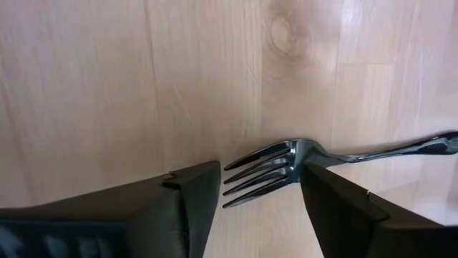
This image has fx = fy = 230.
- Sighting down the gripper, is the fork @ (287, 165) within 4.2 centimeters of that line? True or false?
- True
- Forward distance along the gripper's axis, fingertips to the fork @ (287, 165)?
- 1.8 centimeters
